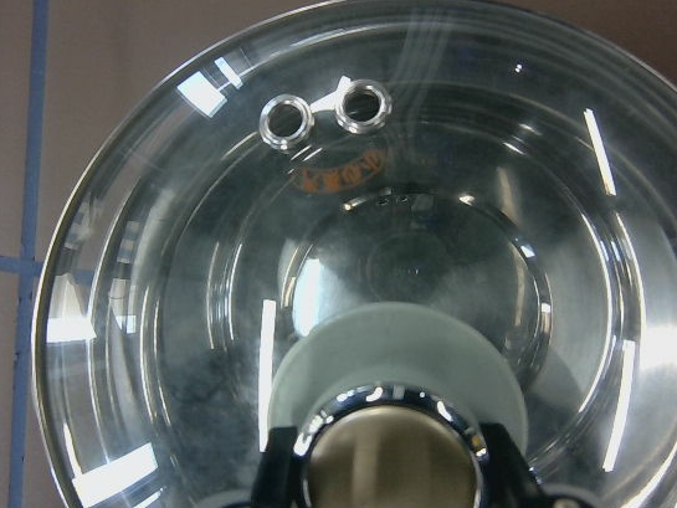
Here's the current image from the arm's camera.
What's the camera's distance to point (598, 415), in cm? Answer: 24.5 centimetres
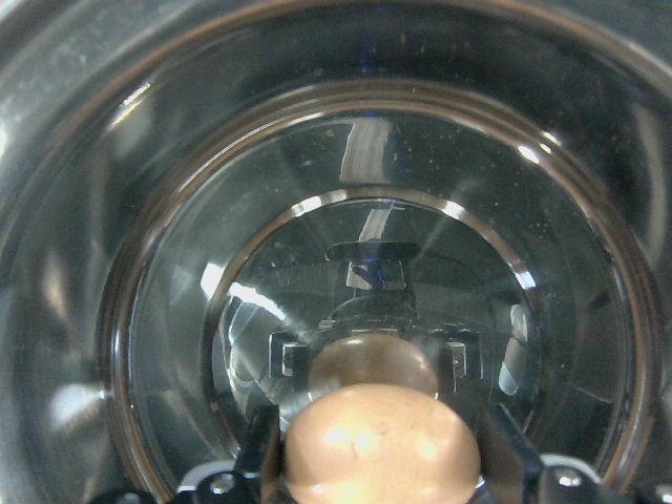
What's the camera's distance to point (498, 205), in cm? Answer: 17.4 centimetres
